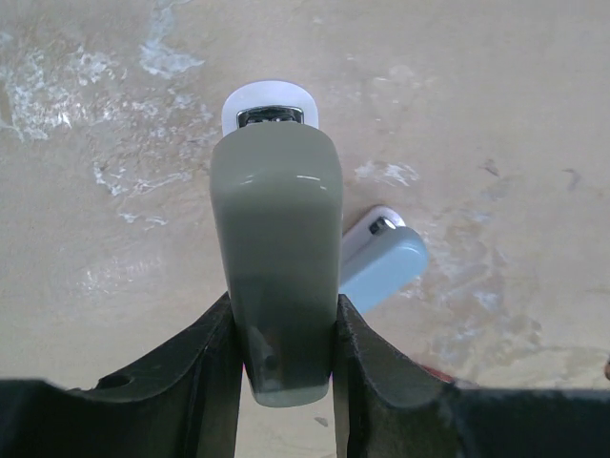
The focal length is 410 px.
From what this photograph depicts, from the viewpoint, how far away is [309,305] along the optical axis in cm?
10.0

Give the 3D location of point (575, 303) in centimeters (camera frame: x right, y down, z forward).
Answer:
(23.0, 6.4, 34.1)

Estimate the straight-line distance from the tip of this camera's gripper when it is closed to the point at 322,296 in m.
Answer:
0.051

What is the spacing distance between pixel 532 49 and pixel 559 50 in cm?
2.0

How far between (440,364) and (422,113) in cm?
20.5

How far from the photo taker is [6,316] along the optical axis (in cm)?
26.1

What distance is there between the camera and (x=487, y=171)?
0.936ft

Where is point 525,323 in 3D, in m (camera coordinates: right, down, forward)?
(0.186, 0.080, 0.339)

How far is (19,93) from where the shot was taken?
0.221m

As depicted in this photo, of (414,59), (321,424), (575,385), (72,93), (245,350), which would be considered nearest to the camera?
(245,350)

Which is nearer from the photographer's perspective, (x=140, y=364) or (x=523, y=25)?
(x=140, y=364)

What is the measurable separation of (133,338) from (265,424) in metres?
0.126

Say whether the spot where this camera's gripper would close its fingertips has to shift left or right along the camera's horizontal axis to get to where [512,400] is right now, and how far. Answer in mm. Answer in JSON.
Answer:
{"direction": "right", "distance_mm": 23}

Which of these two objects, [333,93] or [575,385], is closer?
[333,93]

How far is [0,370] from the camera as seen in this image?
0.272 meters

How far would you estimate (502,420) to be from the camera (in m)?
0.032

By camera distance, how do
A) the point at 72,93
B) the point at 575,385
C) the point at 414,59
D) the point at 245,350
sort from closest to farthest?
the point at 245,350, the point at 72,93, the point at 414,59, the point at 575,385

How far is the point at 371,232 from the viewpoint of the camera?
10.90 inches

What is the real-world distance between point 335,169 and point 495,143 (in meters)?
0.239

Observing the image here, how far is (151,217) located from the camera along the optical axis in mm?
255

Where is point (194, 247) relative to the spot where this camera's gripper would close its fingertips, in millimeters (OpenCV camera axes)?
(-66, -13, 119)

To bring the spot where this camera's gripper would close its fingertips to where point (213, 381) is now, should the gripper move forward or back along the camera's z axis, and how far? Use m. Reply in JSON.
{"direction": "back", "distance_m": 0.056}

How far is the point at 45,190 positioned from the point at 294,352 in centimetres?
20.4

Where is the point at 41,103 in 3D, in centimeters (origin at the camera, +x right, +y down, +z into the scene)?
(-14.4, -6.9, 22.5)

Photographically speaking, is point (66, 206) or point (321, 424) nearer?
point (66, 206)

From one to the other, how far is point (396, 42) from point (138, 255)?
0.681 feet

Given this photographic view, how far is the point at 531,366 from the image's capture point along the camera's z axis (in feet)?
1.171
